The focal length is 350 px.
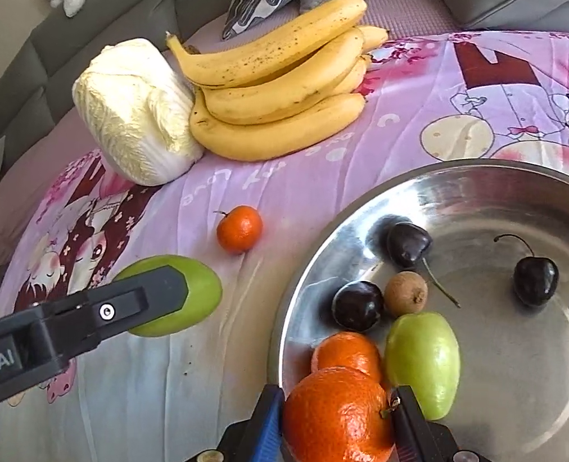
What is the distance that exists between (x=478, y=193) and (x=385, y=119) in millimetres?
129

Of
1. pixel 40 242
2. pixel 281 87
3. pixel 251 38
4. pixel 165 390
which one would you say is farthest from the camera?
pixel 251 38

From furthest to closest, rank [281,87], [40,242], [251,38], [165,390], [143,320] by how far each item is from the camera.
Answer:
[251,38] > [40,242] > [281,87] > [165,390] > [143,320]

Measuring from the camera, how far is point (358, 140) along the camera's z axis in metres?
0.284

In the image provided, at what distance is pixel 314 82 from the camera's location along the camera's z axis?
28.2 centimetres

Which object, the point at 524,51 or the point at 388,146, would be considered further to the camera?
the point at 524,51

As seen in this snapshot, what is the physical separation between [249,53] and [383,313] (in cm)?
24.5

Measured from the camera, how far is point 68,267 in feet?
1.305

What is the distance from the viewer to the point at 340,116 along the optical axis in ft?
0.991

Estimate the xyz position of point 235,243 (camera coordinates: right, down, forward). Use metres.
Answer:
(-0.036, 0.008, 0.254)

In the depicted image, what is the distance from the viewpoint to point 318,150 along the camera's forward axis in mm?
302

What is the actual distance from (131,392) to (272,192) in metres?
0.202

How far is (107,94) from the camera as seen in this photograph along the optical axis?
0.262 meters

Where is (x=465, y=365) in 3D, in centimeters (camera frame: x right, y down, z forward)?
(9.6, 6.9, 15.5)

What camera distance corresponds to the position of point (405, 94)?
0.305 meters

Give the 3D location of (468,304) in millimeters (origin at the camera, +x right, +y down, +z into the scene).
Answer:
(104, 39, 173)

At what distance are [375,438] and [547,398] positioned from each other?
0.372ft

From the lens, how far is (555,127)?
0.211 meters

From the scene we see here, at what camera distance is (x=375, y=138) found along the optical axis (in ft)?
0.908

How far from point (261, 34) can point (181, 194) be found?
372mm

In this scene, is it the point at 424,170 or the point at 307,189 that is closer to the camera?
the point at 424,170

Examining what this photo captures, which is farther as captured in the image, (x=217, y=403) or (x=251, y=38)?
(x=251, y=38)

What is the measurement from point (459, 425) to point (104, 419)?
0.271m
